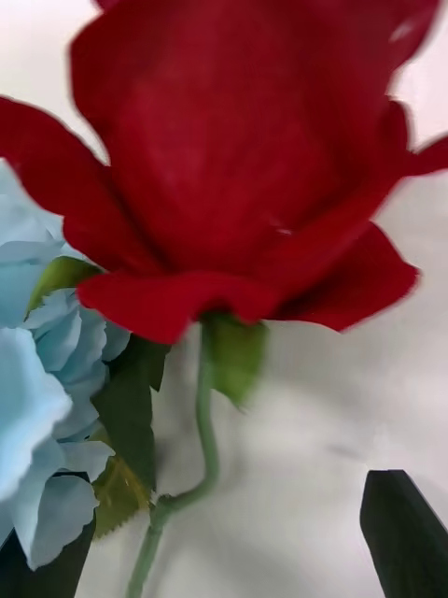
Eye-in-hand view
Is point column 319, row 403 or is point column 147, row 539 the farther one from the camera?
Looks like point column 147, row 539.
Where along the depth axis is point column 382, row 448, counting from the camera?
About 0.110 metres.
Point column 418, row 456: more than 0.3 metres from the lens or not? Yes or no?
No
Quick check: how far is point column 166, row 416 from point column 319, row 403?
It comes to 0.055 metres.
If I'm looking through this camera, how far away is point column 166, row 416?
It's about 0.134 metres away.
